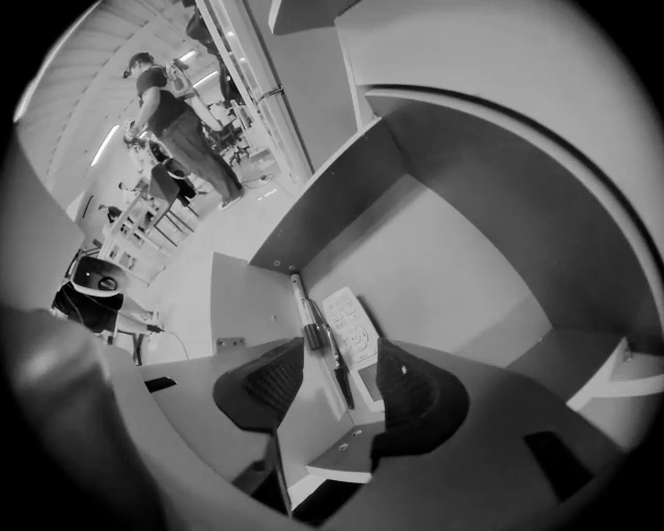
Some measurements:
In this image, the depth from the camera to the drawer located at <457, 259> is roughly 144 mm.
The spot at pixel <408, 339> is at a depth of 157 mm.
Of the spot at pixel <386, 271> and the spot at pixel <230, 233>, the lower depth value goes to the spot at pixel <386, 271>.
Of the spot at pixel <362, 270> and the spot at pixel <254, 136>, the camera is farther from the spot at pixel <254, 136>.
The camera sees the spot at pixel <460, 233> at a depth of 146 mm.
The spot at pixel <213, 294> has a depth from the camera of 149 mm.
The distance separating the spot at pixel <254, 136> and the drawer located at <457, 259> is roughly 2295 mm.
